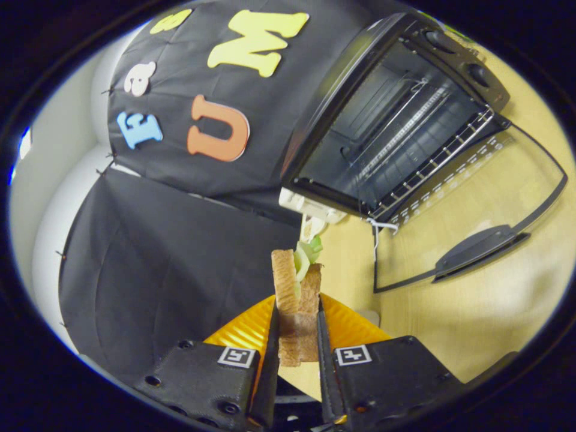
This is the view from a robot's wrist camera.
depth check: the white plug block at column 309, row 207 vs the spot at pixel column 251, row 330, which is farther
Looks like the white plug block at column 309, row 207.
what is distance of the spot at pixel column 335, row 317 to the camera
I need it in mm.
I'd say 100 mm.
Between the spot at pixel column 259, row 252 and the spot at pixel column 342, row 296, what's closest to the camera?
The spot at pixel column 342, row 296 is the nearer one.
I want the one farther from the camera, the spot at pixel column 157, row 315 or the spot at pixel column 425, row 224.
That's the spot at pixel column 157, row 315.
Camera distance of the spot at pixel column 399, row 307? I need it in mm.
Roughly 204 mm from the viewpoint.
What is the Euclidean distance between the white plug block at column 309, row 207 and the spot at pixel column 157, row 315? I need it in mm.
Somewhere around 826 mm.
